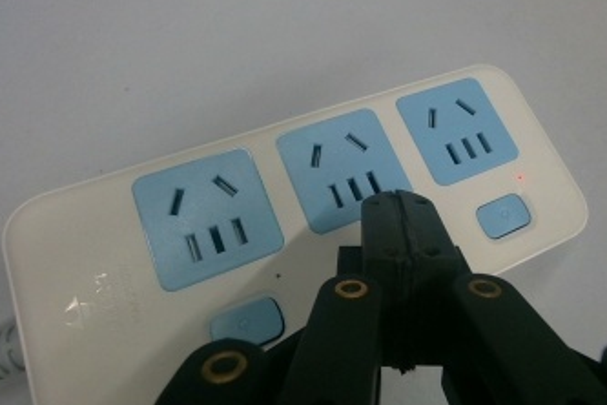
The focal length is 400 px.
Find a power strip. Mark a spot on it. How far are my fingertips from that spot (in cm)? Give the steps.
Where the fingertips would meet: at (391, 225), depth ≈ 11.4 cm
Power strip: at (174, 254), depth ≈ 10.6 cm
Forward = object depth - fingertip depth = 10.6 - 11.4 = -0.8 cm
Right of the fingertips ≈ -5.9 cm
Down from the fingertips ≈ 0.7 cm
Total distance = √(forward² + right² + down²) = √((-0.8)² + (-5.9)² + 0.7²) = 6.0 cm
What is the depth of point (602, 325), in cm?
15.2
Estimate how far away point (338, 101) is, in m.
0.166
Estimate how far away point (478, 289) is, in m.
0.068
